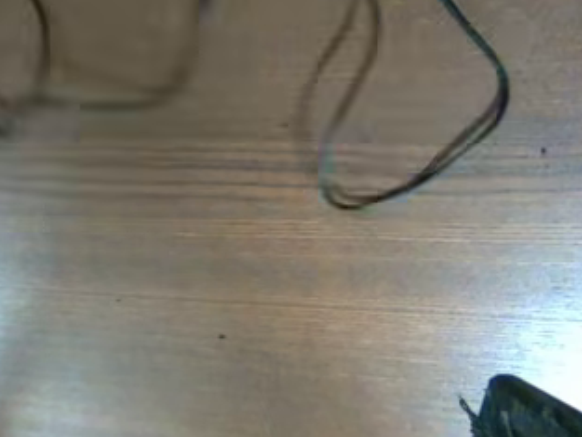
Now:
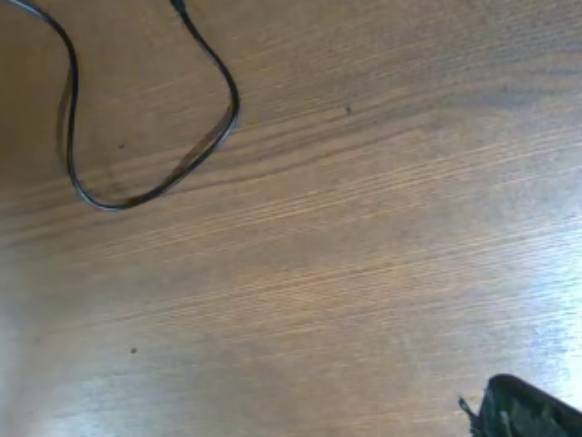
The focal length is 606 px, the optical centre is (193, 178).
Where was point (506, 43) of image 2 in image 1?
out of view
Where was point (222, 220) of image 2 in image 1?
[366, 228]
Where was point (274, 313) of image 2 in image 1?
[388, 335]
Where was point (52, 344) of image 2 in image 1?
[134, 309]
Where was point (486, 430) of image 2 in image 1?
on the gripper
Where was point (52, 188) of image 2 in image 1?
[190, 149]
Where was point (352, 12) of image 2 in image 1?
out of view
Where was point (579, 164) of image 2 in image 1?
out of view
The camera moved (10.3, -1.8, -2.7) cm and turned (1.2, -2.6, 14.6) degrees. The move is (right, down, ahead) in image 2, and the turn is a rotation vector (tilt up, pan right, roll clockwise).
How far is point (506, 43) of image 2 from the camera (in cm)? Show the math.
Match in image 1: out of view, so can't triangulate
Depth ≈ 30.8 cm
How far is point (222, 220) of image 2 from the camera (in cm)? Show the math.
Match in image 1: (366, 228)
Lens distortion: small
Corrected for the turn = (366, 228) rotated by (-1.2, 2.6, -14.6) degrees = (405, 192)
Disparity in x = 405 − 222 = 183 px
Pixels from centre = 405 − 193 = 212 px
Depth = (focal length × move right − pixels from centre × move ahead) / disparity = (606 × 10.3 − 212 × (-2.7)) / 183 = (6241.8 − (-572.4)) / 183 = 6814.2 / 183 = 37.2 cm
